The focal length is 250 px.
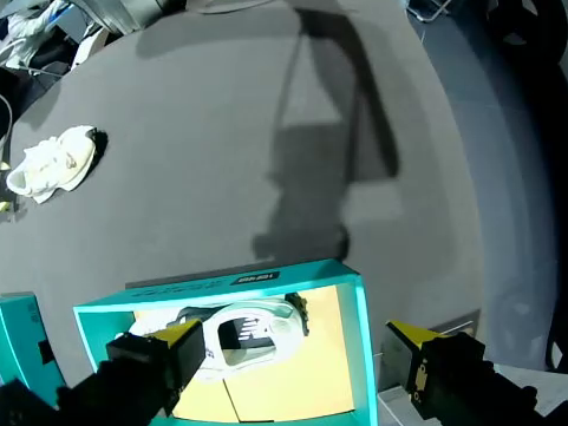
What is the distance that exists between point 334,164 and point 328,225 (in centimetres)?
9.4

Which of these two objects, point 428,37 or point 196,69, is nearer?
point 196,69

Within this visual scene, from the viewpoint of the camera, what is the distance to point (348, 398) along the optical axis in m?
0.33

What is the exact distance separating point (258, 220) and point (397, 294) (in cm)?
24.6

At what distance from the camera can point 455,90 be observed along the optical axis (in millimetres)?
1234

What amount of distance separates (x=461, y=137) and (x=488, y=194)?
3.960 ft

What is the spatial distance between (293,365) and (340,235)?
0.723ft

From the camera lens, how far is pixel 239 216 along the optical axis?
1.219ft

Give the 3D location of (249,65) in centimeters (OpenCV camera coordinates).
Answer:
(-6.6, -26.7, 39.3)

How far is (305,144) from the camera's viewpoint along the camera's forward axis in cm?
37.6

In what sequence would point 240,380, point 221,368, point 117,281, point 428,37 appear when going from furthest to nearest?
1. point 428,37
2. point 117,281
3. point 240,380
4. point 221,368

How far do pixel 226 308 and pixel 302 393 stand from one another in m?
0.22

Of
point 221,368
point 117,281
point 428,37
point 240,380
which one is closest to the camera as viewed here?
point 221,368

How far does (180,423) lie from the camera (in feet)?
1.07

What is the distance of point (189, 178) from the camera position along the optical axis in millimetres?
381

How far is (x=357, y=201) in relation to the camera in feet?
1.20

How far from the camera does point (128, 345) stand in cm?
5.9

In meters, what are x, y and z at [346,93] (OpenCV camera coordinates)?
(0.101, -0.204, 0.380)

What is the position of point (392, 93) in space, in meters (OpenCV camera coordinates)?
(0.185, -0.216, 0.377)

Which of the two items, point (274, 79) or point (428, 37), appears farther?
point (428, 37)

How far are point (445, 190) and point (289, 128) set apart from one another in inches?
11.02

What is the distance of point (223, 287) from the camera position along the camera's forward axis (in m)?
0.27

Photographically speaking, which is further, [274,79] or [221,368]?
[274,79]
